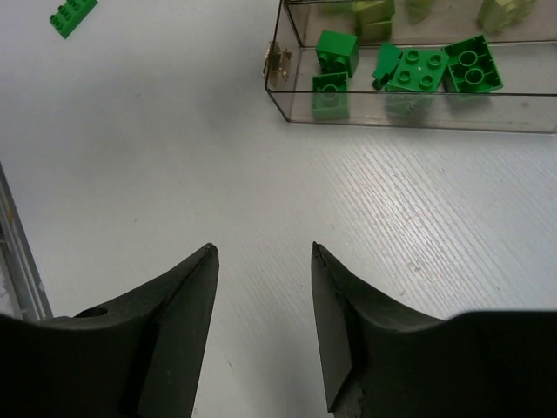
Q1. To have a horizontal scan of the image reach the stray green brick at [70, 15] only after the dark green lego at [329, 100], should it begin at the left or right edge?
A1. right

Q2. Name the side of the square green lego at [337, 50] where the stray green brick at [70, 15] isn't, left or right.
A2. right

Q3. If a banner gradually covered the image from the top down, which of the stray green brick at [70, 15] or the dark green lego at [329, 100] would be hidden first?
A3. the stray green brick

